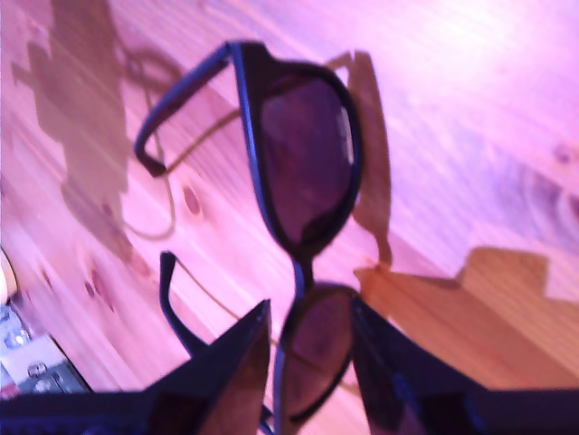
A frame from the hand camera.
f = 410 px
Q1. closer to camera: pixel column 396, row 238 or pixel column 65, row 381?
a: pixel column 65, row 381 b: pixel column 396, row 238
A1. b

Q2. closer to camera: pixel column 204, row 410 or pixel column 40, row 259?
a: pixel column 40, row 259 b: pixel column 204, row 410
A2. b

Q3. closer to camera: pixel column 3, row 282 or pixel column 162, row 92?
a: pixel column 3, row 282 b: pixel column 162, row 92
A3. b

Q4. Give me the depth of pixel column 55, row 316.
a: 45.8 cm b: 26.8 cm c: 78.5 cm
A4. a

